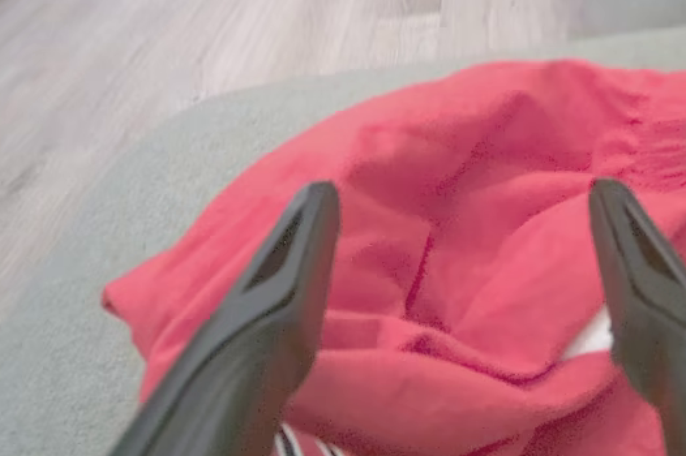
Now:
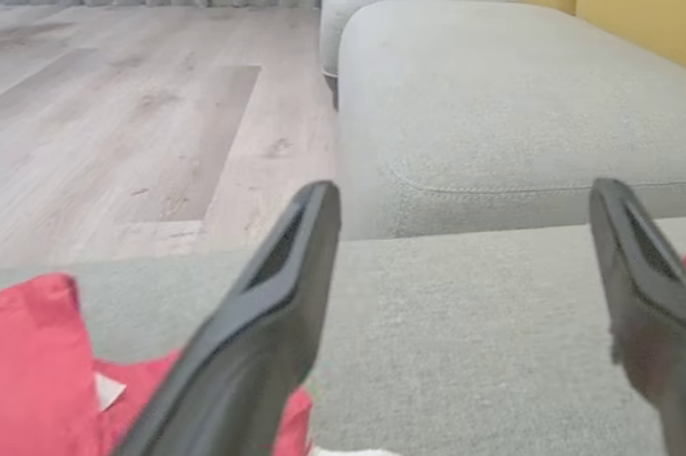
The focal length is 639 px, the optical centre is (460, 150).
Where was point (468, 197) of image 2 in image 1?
out of view
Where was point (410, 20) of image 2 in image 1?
out of view
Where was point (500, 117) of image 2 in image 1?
out of view
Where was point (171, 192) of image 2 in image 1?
out of view
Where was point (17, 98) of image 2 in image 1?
out of view
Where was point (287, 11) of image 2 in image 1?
out of view
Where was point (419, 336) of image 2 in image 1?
out of view
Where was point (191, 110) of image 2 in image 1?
out of view
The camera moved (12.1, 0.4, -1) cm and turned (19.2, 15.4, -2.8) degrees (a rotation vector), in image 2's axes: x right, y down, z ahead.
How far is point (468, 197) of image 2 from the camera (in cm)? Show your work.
Same point in image 1: out of view, so can't triangulate
Depth by eye ≈ 59.3 cm
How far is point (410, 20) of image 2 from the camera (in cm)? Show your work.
Same point in image 1: out of view, so can't triangulate
Depth by eye ≈ 126.3 cm
